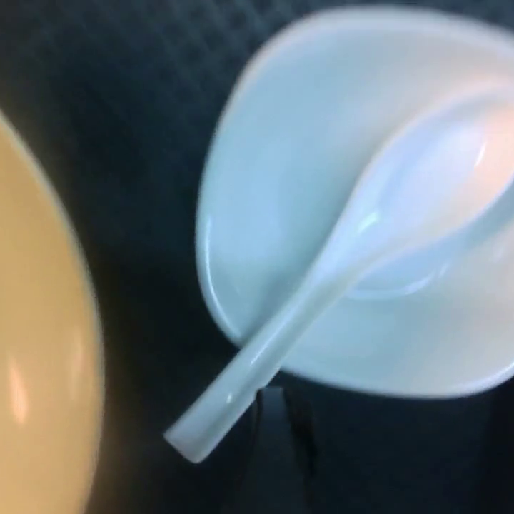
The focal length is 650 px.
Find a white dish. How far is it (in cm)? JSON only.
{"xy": [443, 323], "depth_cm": 22.7}
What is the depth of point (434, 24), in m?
0.207
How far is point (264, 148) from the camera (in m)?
0.211
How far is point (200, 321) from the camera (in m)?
0.247
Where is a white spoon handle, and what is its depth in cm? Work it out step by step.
Location: (196, 434)
Endpoints: (179, 452), (334, 280)
Size in the image = √((334 - 179)² + (452 - 280)²) = 232 px
Actual size ≈ 7.8 cm
Depth = focal length · actual size / size in the image = 650 · 7.8 / 232 = 21.9 cm
